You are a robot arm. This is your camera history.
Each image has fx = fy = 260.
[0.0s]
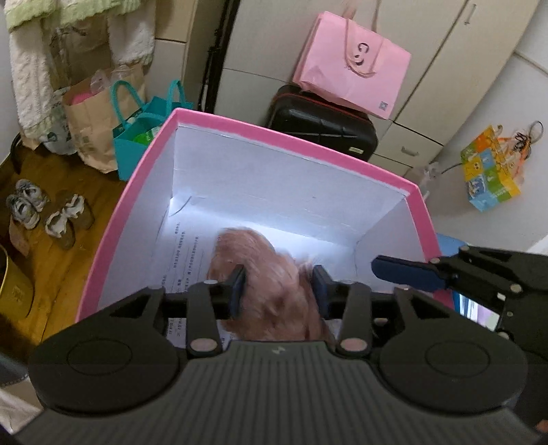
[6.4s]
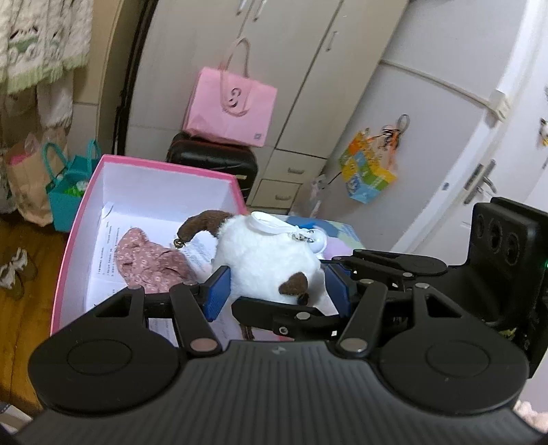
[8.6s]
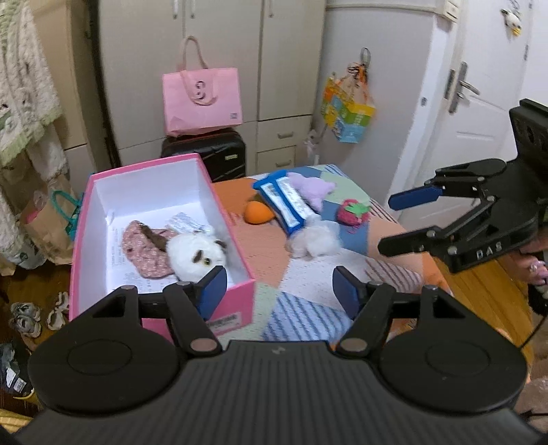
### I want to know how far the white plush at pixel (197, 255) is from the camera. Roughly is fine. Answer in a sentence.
From where the picture was taken, the white plush at pixel (197, 255) is about 0.32 m away.

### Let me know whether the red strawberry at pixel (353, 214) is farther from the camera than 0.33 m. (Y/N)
Y.

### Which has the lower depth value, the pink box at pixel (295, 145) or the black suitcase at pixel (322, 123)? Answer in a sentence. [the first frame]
Between the pink box at pixel (295, 145) and the black suitcase at pixel (322, 123), the one that comes first in depth is the pink box.

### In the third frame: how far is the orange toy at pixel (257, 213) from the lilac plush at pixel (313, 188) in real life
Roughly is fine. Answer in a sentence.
Measured in 3D, the distance from the lilac plush at pixel (313, 188) to the orange toy at pixel (257, 213) is 0.13 m.

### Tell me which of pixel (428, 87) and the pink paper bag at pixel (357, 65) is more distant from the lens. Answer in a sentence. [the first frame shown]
Of pixel (428, 87) and the pink paper bag at pixel (357, 65), the one farther from the camera is pixel (428, 87).

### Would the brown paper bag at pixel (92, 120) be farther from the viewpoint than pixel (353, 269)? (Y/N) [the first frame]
Y.

